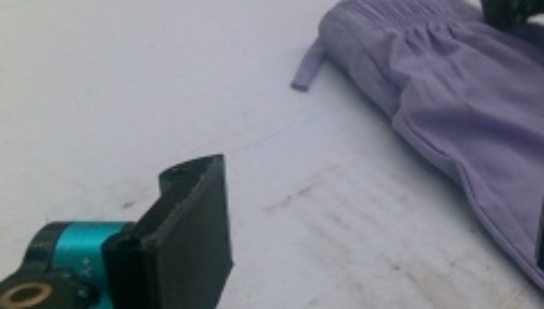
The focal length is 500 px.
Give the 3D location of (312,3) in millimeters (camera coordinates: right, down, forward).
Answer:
(32, -115, 389)

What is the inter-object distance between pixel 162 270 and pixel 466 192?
185mm

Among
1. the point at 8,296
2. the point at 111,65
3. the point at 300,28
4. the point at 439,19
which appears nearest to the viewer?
the point at 8,296

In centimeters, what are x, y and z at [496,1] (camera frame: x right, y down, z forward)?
(14.6, -10.0, 31.3)

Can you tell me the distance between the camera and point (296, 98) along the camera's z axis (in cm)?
28.6

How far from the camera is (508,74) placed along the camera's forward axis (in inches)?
11.50

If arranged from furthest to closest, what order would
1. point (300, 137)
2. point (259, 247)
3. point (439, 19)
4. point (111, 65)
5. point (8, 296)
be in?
point (439, 19), point (111, 65), point (300, 137), point (259, 247), point (8, 296)

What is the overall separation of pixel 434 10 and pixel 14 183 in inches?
10.06

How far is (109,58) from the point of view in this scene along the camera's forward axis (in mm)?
296

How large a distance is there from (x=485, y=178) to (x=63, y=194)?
0.622 ft

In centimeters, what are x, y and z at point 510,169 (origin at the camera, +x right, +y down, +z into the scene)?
(12.2, 0.7, 24.1)

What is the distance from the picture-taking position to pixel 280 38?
0.339 metres

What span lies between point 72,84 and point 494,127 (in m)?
0.220

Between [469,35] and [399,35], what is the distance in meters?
0.055

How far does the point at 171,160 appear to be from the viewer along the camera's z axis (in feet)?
0.777

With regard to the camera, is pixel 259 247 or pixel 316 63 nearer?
pixel 259 247

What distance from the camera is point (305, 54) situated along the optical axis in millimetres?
324

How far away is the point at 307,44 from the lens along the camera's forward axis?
13.25 inches

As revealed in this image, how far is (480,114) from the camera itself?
0.834 feet

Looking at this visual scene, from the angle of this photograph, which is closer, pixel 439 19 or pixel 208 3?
pixel 439 19

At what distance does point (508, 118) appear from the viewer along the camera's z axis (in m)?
0.257

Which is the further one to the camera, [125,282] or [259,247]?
[259,247]
